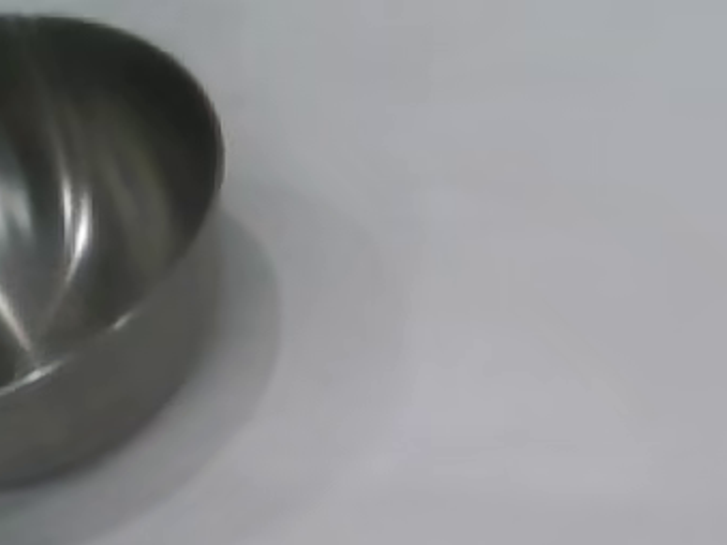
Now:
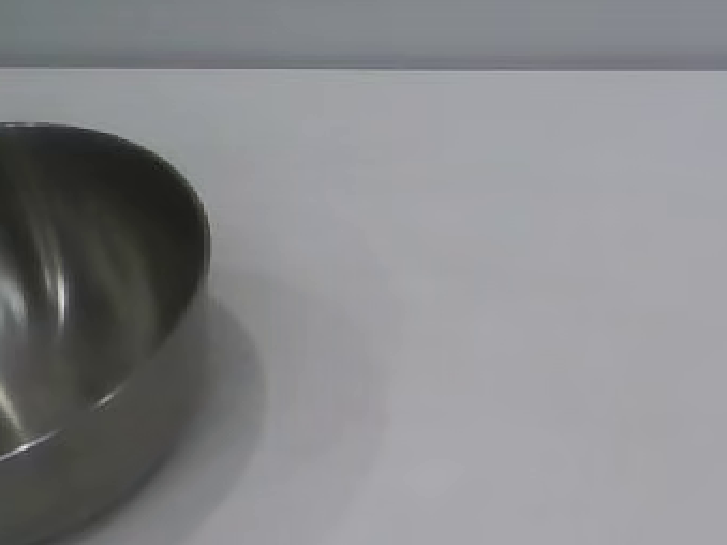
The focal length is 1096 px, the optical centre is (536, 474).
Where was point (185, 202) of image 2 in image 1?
[197, 107]
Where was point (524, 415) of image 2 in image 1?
[557, 342]
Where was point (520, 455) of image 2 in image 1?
[553, 386]
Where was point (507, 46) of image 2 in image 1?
out of view
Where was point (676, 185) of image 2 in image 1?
[720, 91]
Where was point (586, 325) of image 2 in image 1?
[623, 245]
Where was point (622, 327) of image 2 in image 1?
[662, 248]
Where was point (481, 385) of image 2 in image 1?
[512, 309]
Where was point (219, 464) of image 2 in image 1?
[238, 390]
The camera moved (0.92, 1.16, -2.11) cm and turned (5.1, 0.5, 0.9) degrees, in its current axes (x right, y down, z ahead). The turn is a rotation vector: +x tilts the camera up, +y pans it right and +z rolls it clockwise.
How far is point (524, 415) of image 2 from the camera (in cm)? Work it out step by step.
Match in image 1: (557, 342)
Lens distortion: small
Corrected for the turn = (557, 342) rotated by (-5.1, -0.5, -0.9) degrees = (546, 440)
Disparity in y = 440 - 415 = 25 px
Pixels from centre = 440 - 474 = -34 px
Depth = (focal length × move down - pixels from centre × move ahead) / disparity = (1096 × 1.16 - (-34) × (-2.11)) / 25 = (1271.36 - 71.74) / 25 = 1199.62 / 25 = 48.0 cm
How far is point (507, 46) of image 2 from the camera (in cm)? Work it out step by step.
Match in image 1: out of view, so can't triangulate
Depth by eye ≈ 70.6 cm
